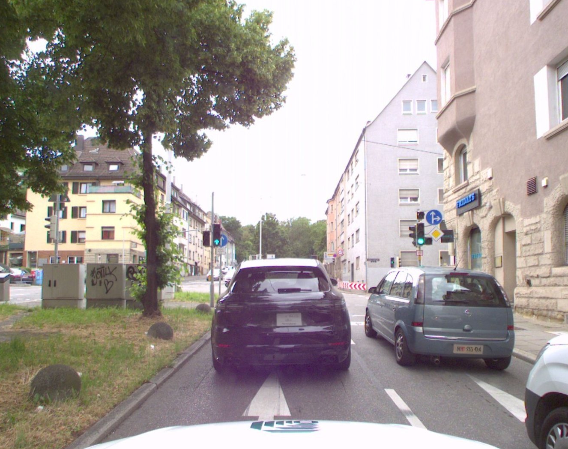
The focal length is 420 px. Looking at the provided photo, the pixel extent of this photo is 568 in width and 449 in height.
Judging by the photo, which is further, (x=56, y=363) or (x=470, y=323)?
(x=470, y=323)

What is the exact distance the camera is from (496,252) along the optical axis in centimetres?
1401

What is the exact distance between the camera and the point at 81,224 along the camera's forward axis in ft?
166

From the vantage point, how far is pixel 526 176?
39.8 ft

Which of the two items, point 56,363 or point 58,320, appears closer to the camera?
point 56,363

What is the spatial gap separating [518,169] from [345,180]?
1541 inches

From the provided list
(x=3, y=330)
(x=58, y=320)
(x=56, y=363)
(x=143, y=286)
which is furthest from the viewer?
(x=143, y=286)

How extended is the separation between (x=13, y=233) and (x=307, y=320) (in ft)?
247

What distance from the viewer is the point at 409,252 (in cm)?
3605

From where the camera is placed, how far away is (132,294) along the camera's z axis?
34.2 ft

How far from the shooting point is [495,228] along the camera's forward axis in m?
14.1

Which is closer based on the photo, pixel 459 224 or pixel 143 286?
pixel 143 286

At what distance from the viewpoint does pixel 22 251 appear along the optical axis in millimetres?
52086

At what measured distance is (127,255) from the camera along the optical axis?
46.5 meters

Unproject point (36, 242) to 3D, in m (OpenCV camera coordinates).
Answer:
(-30.20, 2.25, 50.27)

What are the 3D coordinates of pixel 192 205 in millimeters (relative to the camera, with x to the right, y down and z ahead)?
(-17157, -3360, 78188)

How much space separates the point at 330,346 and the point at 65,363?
138 inches

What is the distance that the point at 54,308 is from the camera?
12.2 m

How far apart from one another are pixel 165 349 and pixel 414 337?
403 cm

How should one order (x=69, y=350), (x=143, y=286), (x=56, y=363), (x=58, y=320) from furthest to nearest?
(x=143, y=286)
(x=58, y=320)
(x=69, y=350)
(x=56, y=363)

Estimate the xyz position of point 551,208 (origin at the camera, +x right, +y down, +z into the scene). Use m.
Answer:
(6.89, -0.39, 10.86)

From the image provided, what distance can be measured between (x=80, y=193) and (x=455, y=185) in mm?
47046

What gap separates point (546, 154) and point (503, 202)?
2.34 m
